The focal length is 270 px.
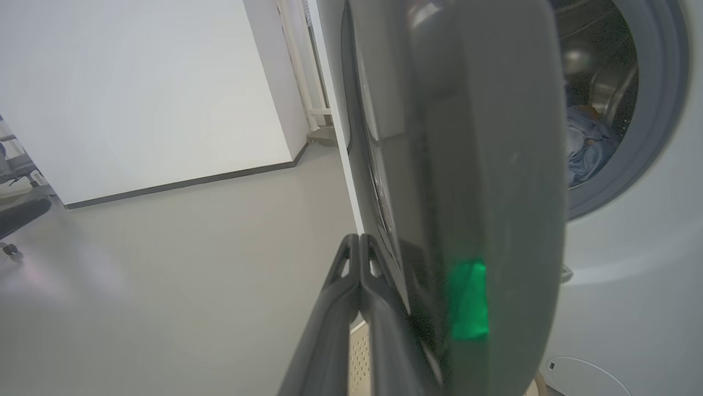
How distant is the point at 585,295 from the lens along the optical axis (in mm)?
301

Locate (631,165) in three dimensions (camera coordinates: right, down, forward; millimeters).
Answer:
(259, -29, 233)

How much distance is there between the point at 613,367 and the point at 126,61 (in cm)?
208.7

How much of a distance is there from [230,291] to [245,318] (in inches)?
5.24

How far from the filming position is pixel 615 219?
0.262m

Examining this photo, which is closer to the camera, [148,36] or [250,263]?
[250,263]

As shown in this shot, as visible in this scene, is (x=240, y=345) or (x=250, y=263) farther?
(x=250, y=263)

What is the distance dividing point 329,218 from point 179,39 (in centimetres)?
128.1

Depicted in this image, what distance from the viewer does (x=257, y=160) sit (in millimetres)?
1602

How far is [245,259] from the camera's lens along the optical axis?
2.974 ft

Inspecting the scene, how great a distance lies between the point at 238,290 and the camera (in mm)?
779

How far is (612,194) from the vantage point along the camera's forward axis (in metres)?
0.254

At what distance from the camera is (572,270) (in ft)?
1.031

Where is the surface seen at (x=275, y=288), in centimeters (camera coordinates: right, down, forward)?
(-20.5, 25.7, 75.7)

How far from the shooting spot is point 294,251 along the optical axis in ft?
2.927

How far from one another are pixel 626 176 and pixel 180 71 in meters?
1.760

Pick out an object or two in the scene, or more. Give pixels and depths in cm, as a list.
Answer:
- white wall (138, 82): 142.6 cm

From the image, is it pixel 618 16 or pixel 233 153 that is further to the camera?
pixel 233 153
